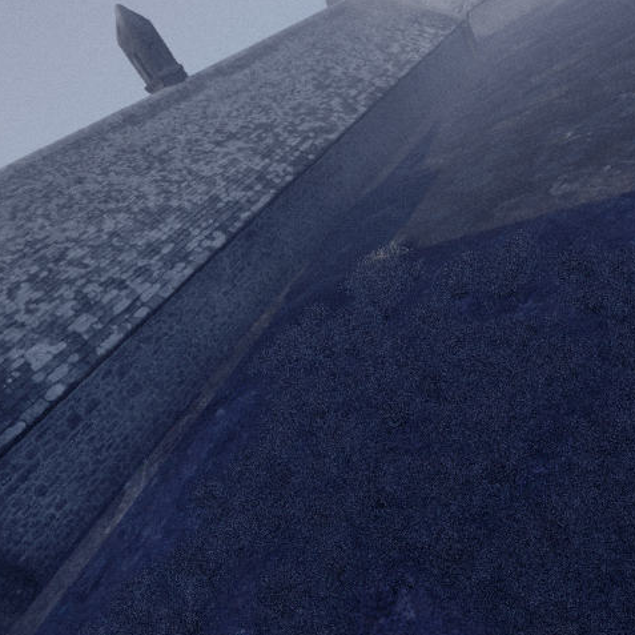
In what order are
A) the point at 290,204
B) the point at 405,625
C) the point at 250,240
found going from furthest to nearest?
1. the point at 290,204
2. the point at 250,240
3. the point at 405,625

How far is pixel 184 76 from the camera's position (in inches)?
865

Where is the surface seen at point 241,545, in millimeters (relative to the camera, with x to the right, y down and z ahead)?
(-1286, 3820, 7140)

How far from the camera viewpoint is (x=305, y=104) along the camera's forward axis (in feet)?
71.6

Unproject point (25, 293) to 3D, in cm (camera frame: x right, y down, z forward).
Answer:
(-845, -70, 1201)

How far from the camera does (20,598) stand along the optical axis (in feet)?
29.8

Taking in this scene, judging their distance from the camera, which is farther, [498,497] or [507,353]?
[507,353]

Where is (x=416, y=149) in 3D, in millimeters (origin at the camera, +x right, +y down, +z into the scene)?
(5047, -8669, 22137)

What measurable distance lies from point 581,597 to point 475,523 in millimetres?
1214

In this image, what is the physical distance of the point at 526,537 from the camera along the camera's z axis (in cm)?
472

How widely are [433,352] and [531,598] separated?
450cm

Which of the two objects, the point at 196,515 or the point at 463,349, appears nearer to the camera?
the point at 463,349

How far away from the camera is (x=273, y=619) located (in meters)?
5.59

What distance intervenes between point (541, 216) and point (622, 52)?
460 inches

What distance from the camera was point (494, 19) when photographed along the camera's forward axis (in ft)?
132

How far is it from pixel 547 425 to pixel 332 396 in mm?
3994

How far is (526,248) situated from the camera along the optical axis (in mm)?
9312

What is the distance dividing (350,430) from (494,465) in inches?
104

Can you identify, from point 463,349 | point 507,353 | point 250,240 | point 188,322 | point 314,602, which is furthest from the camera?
point 250,240

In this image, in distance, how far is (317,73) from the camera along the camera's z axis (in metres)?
24.4

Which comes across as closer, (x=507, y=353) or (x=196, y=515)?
(x=507, y=353)

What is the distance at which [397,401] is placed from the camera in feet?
25.1

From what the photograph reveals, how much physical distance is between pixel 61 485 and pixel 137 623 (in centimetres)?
473
